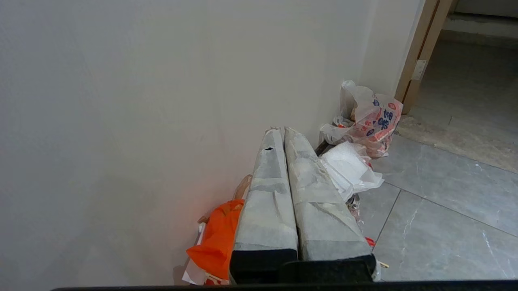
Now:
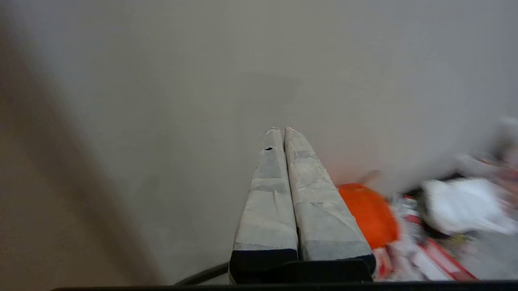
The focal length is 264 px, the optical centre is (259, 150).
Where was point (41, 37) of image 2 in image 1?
out of view
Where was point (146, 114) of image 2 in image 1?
out of view
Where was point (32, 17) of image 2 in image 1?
out of view
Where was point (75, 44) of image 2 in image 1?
out of view
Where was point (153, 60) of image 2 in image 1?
out of view
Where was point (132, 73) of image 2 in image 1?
out of view
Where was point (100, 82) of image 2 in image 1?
out of view
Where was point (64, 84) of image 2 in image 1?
out of view
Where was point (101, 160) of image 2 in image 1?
out of view
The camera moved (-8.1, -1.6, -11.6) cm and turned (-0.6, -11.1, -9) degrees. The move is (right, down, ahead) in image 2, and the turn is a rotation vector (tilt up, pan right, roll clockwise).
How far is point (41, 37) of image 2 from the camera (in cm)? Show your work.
Match in image 1: out of view, so can't triangulate
Depth by eye ≈ 28.2 cm
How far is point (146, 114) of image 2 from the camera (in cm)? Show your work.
Match in image 1: out of view, so can't triangulate
Depth by eye ≈ 39.7 cm
